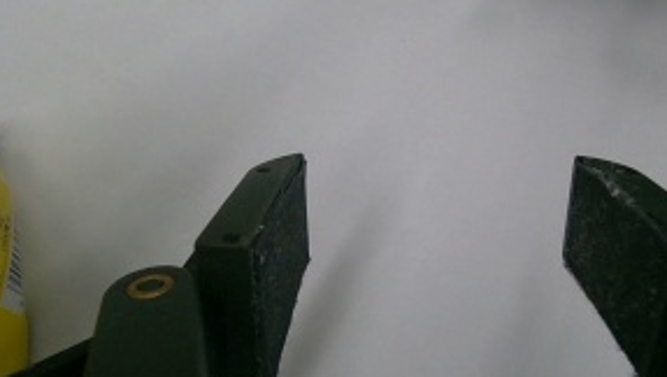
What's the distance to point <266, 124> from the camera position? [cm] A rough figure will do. about 17 cm
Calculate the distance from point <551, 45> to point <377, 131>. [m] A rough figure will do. about 0.09 m
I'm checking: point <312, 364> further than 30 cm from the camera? nope
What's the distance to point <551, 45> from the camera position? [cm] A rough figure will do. about 21 cm
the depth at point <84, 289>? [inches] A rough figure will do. about 6 in
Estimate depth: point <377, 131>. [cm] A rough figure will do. about 18 cm
